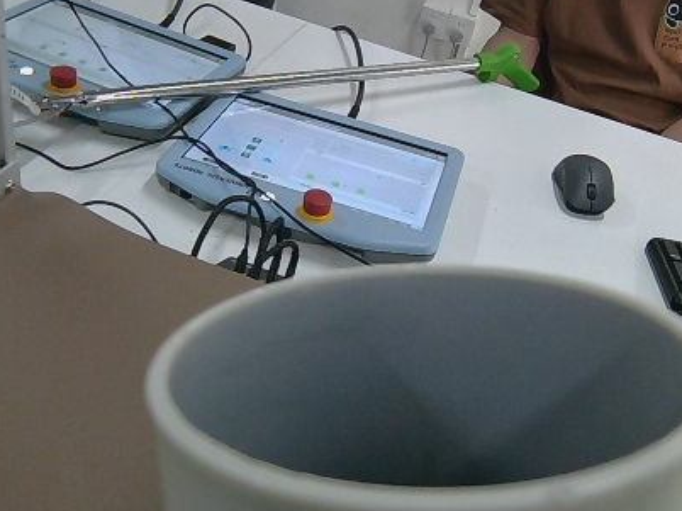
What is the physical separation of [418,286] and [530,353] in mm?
24

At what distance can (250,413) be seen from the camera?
145mm

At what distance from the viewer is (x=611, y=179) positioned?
936 mm

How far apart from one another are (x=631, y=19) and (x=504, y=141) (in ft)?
1.530

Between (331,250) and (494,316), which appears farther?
(331,250)

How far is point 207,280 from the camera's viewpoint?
22.40 inches

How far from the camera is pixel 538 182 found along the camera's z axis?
3.147 ft

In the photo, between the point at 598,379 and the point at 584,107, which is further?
the point at 584,107

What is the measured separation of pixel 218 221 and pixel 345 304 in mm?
637

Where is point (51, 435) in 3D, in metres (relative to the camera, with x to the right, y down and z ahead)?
(-0.162, 0.101, 0.450)

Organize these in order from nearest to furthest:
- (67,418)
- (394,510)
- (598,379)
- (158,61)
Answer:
1. (394,510)
2. (598,379)
3. (67,418)
4. (158,61)

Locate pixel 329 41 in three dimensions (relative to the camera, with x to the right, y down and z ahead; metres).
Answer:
(-0.017, -0.322, 1.169)

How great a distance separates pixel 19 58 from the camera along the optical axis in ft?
2.951

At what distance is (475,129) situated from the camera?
103.4 centimetres

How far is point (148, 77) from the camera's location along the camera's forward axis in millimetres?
927

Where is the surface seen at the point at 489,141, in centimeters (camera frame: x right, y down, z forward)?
(19.4, -14.9, 101.6)

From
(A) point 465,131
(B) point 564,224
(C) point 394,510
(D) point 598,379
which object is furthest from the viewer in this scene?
(A) point 465,131

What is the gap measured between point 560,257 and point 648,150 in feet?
1.121

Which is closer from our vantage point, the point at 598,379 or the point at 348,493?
the point at 348,493

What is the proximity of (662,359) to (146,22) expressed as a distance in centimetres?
99.6

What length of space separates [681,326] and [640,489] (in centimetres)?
4.8

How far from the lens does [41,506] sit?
1.366 ft

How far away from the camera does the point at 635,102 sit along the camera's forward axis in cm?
134.6
